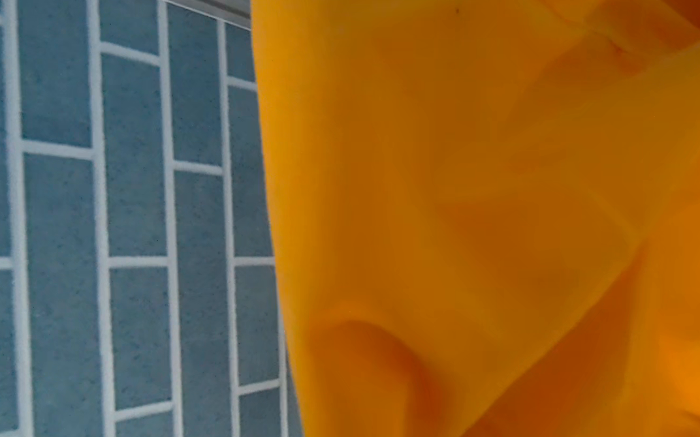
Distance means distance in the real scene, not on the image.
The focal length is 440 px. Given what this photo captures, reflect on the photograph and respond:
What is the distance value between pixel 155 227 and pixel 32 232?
67 millimetres

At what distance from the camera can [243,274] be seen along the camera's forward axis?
34.7 cm

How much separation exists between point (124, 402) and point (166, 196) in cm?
13.1

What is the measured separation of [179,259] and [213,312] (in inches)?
1.72

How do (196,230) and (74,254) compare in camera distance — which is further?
(196,230)

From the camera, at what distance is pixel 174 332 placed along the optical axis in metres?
0.312

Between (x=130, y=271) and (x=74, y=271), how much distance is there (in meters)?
0.031

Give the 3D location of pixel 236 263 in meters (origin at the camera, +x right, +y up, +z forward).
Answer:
(-0.087, -0.035, 0.344)

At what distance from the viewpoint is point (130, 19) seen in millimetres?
308

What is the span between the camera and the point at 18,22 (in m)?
0.275

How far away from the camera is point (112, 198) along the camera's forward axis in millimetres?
300

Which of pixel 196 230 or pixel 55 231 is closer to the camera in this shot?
pixel 55 231

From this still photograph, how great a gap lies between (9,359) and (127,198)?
0.110 meters

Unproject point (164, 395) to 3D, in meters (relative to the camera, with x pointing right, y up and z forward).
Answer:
(-0.128, -0.116, 0.302)

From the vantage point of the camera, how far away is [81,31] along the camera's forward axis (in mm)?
293

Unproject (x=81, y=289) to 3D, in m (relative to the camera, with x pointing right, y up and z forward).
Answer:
(-0.167, -0.043, 0.283)

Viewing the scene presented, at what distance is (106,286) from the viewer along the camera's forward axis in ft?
0.955

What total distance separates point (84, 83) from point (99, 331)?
0.145 metres

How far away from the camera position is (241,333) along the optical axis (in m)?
0.340

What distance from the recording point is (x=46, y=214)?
0.914 ft
